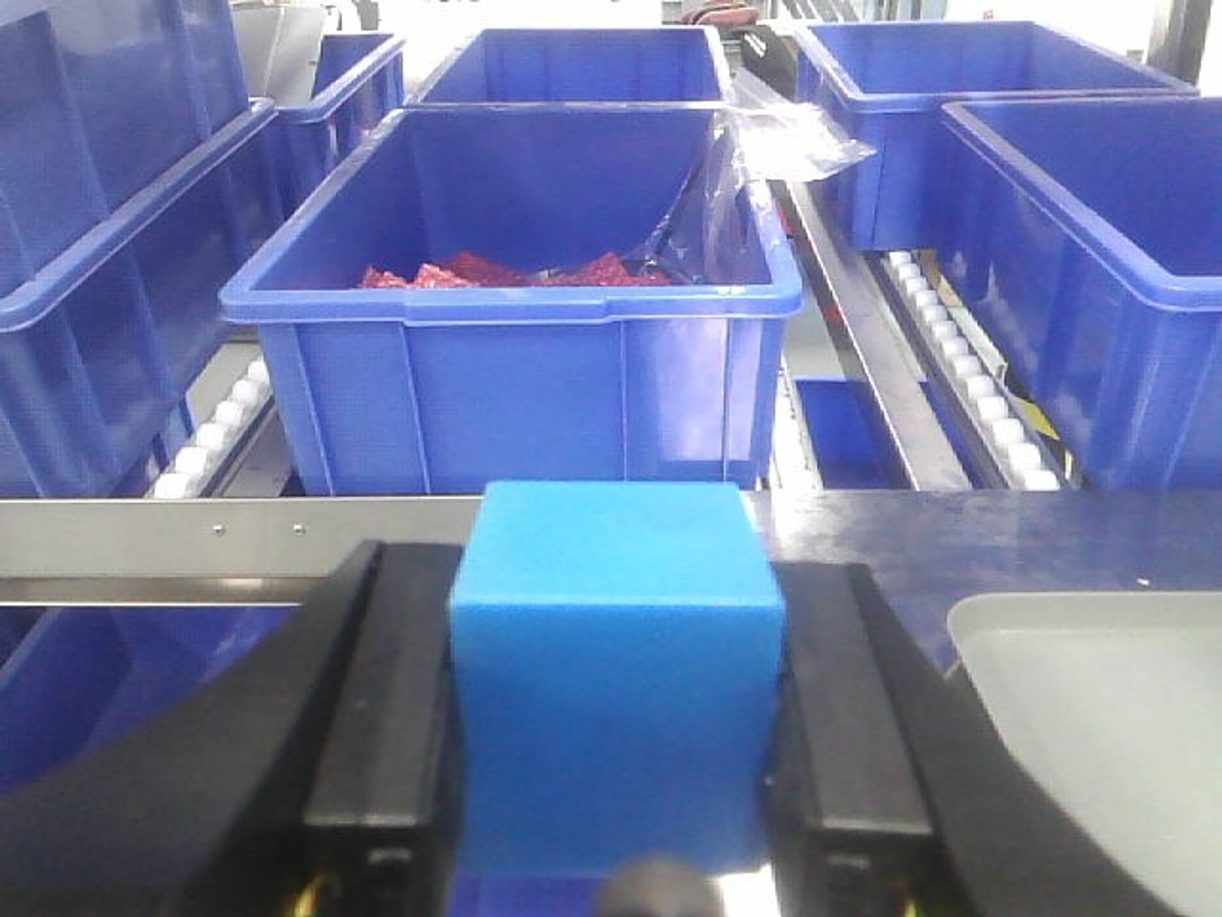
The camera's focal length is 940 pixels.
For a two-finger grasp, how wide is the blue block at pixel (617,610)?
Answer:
Measured across, the blue block at pixel (617,610) comes to 33 millimetres.
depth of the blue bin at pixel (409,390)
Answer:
The photo places the blue bin at pixel (409,390) at a depth of 585 millimetres.
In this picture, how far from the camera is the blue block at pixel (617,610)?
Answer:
The camera's distance to the blue block at pixel (617,610) comes out to 93 millimetres.
